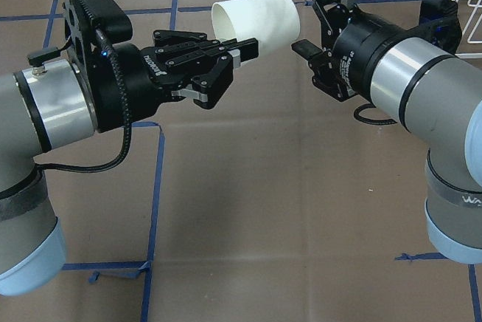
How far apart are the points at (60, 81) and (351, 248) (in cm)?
50.6
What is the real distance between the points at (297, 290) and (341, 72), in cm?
40.6
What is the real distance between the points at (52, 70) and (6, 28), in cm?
66.5
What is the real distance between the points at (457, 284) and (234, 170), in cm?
38.6
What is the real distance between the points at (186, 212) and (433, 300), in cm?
40.0
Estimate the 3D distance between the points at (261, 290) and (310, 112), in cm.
30.5
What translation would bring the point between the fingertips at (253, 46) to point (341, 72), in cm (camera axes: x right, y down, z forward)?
8.9, 3.5, -6.6
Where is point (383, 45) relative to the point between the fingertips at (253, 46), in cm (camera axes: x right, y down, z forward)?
12.5, 1.3, -9.1
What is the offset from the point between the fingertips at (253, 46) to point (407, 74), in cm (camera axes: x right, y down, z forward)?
13.8, 4.4, -13.0
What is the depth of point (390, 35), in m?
0.468
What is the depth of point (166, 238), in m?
0.811
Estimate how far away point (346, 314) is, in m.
0.746
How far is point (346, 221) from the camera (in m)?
0.808
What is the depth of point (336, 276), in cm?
77.3
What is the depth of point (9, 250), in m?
0.452
